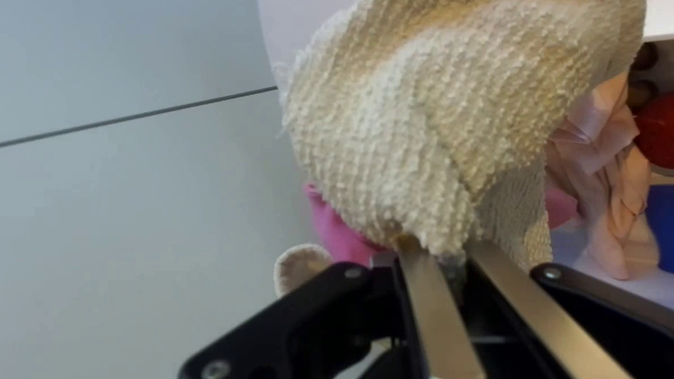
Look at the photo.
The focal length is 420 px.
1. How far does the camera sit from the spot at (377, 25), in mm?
131 millimeters.
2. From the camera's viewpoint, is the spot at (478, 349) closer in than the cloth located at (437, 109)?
Yes.
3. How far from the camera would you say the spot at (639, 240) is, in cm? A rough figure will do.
50 centimeters.
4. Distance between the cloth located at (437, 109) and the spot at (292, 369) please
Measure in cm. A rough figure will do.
8 centimeters.
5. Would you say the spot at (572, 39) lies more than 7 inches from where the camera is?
No.
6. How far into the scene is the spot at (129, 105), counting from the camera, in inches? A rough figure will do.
37 inches.
